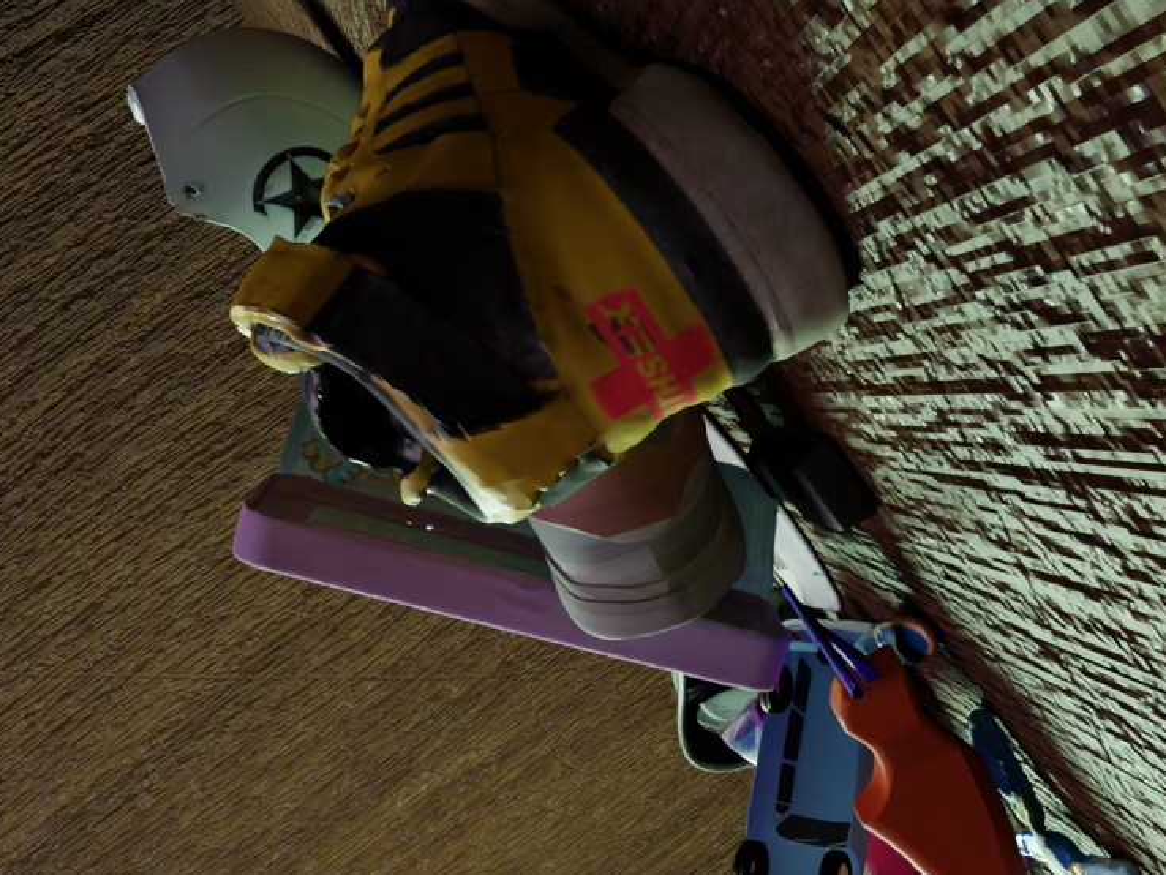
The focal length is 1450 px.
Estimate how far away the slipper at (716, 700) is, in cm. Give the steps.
Opposite edges: (783, 584), (696, 768)
True size parallel to the image plane ≈ 13.3 cm
Apparent size = sqrt((783 - 696)^2 + (768 - 584)^2) = 204 px
Depth = focal length * true size / apparent size = 1450 * 13.3 / 204 = 94.5 cm
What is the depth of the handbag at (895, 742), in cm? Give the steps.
Opposite edges: (737, 855), (1030, 853)
True size parallel to the image plane ≈ 15.8 cm
Apparent size = sqrt((1030 - 737)^2 + (855 - 853)^2) = 293 px
Depth = focal length * true size / apparent size = 1450 * 15.8 / 293 = 78.2 cm
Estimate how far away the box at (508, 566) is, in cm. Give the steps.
Opposite edges: (242, 503), (785, 636)
True size parallel to the image plane ≈ 23.0 cm
Apparent size = sqrt((785 - 242)^2 + (636 - 503)^2) = 559 px
Depth = focal length * true size / apparent size = 1450 * 23.0 / 559 = 59.7 cm
